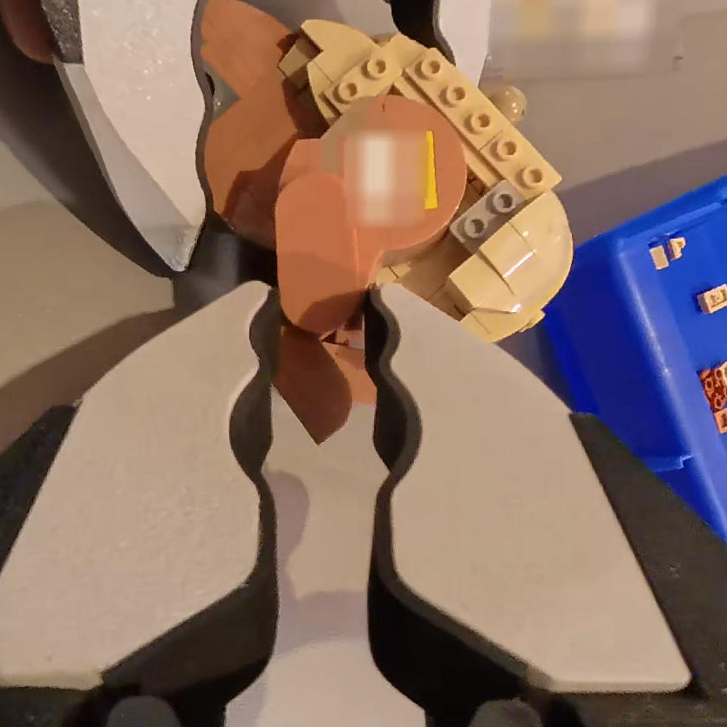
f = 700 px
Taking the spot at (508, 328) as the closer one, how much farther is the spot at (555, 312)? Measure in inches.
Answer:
~3.0 inches
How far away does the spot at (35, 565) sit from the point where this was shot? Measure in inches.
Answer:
~2.8 inches
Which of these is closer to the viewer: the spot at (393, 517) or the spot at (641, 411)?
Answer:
the spot at (393, 517)
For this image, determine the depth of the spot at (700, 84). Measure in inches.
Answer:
~12.5 inches
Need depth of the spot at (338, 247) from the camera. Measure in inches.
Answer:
~5.3 inches
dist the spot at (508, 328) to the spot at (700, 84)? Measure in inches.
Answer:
~9.3 inches
